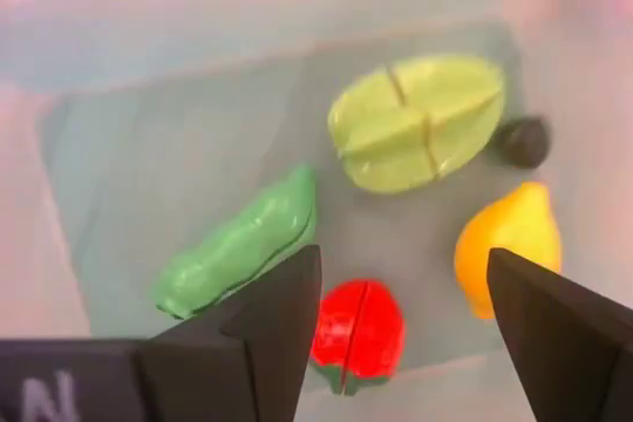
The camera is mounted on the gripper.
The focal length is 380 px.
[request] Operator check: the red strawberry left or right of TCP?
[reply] Left.
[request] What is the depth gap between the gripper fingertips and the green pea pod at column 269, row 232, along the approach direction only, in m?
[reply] 0.044 metres.
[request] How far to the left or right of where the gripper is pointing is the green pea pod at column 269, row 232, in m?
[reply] Left by 0.052 metres.
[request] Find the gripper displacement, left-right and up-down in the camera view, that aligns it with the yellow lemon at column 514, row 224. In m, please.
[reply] Right by 0.043 metres, then up by 0.000 metres.
